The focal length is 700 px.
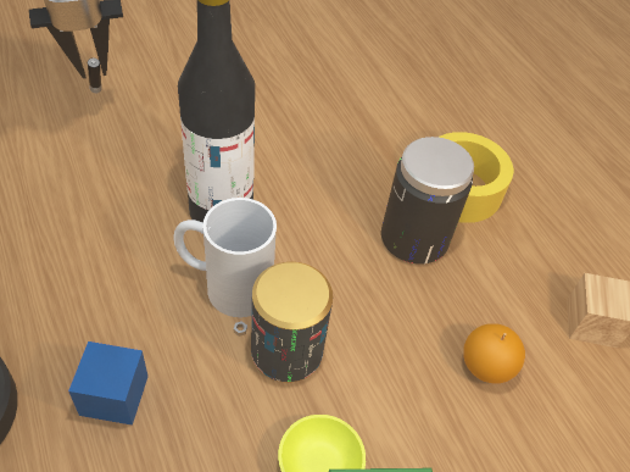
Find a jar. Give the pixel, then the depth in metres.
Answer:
(427, 199), 0.713 metres

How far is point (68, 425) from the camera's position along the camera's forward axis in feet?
2.13

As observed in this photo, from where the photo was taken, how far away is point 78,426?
0.65m

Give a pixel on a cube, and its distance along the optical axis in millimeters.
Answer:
[109,383], 623 millimeters

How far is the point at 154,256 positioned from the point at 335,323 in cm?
21.7

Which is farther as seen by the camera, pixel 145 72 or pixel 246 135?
pixel 145 72

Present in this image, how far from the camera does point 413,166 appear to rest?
2.344ft

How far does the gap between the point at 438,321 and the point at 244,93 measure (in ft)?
1.04

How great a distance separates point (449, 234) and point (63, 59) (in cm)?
59.7

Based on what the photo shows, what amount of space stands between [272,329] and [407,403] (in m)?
0.17

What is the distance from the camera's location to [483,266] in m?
0.81

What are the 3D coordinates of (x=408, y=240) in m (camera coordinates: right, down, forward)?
(0.103, 0.005, 0.768)

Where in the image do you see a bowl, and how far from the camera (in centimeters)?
(318,453), 64.8 centimeters

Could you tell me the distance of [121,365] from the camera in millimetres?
635

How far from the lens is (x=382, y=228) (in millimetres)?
812

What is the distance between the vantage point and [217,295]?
71.9 centimetres

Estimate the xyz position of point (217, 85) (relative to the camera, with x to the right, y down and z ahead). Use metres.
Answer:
(-0.091, -0.140, 0.650)

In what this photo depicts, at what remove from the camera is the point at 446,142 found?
2.431 feet

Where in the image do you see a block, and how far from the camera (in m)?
[602,310], 0.719 m
